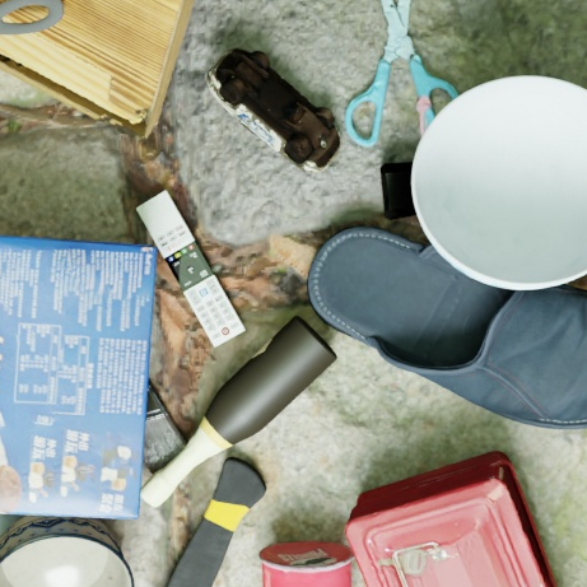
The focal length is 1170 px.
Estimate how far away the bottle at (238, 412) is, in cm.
89.6
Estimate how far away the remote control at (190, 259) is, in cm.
90.5
